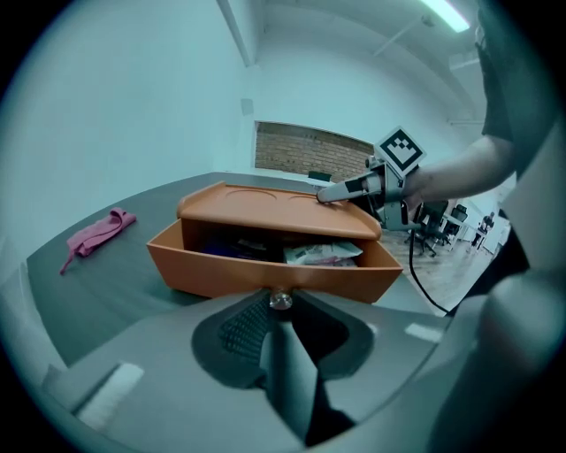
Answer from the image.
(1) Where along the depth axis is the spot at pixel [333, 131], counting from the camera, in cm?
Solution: About 139.0 cm from the camera.
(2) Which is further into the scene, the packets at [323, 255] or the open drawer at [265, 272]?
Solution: Farther: the packets
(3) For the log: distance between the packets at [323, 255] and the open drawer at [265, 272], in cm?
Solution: roughly 6.2 cm
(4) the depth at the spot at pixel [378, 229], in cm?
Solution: Somewhere near 13.6 cm.
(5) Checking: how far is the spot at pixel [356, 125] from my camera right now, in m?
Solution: 1.326 m or so.
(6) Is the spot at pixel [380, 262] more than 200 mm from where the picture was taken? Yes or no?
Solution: No.
